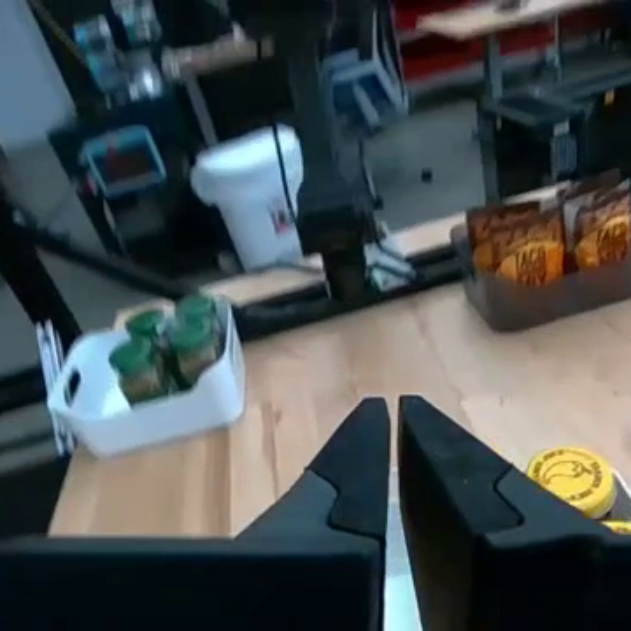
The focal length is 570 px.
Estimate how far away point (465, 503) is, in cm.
6.5
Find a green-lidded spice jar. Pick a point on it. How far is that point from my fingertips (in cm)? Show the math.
Where the fingertips would meet: pixel (390, 417), depth ≈ 10.9 cm
Green-lidded spice jar: pixel (134, 360), depth ≈ 57.2 cm
Ahead = object depth - fingertip depth = 57.2 - 10.9 = 46.3 cm
Right of the fingertips ≈ -21.3 cm
Down from the fingertips ≈ 2.1 cm
Distance = sqrt(ahead^2 + right^2 + down^2) = sqrt(46.3^2 + (-21.3)^2 + 2.1^2) = 51.0 cm
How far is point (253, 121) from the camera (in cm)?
264.0
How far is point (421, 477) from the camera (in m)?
0.08
